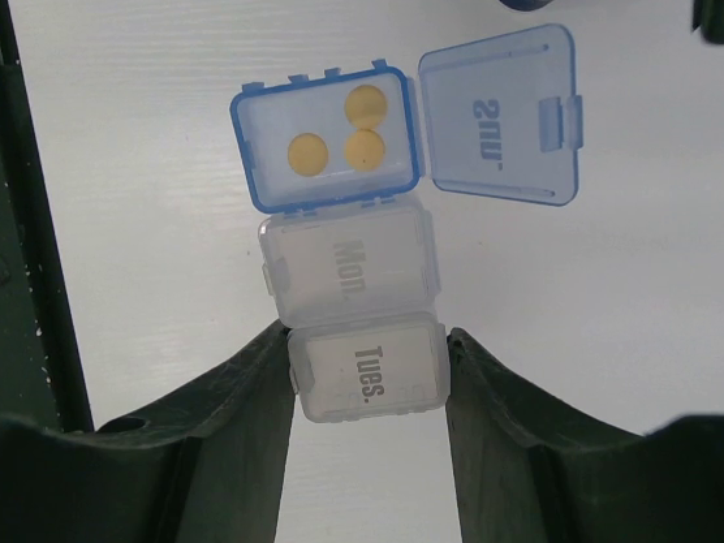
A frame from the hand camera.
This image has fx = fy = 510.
So how far away from us is the plastic pill organiser in this picture? Reply in plain English.
Answer:
Roughly 4.4 inches.
Give the true size of the pill organizer at <384, 365> along its longest axis. Reply in plain English.
Answer:
1.5 inches, roughly.
Tell me the distance from the viewpoint to the pill organizer at <384, 365>. Reply in plain English.
Answer:
Around 4.9 inches.
